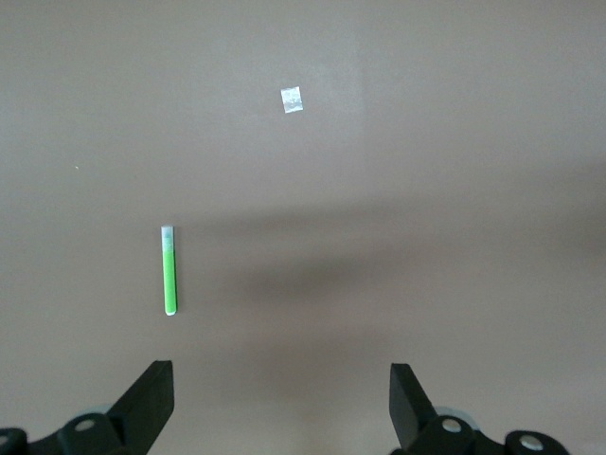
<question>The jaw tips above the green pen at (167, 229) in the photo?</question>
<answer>No.</answer>
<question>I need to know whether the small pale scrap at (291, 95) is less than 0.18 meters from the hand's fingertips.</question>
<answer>No</answer>
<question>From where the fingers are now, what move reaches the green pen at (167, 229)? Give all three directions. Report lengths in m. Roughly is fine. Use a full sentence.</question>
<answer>To touch the green pen, the robot must shift its gripper 0.18 meters to the left, 0.03 meters up and 0.35 meters forward.</answer>
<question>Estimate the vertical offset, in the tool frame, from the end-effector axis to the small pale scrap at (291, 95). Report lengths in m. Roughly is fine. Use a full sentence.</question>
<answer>The up/down move of the end effector in its own frame that lines it up with the small pale scrap at (291, 95) is 0.21 meters up.</answer>
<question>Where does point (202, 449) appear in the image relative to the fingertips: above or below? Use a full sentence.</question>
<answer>Point (202, 449) appears below the fingertips in the image.</answer>
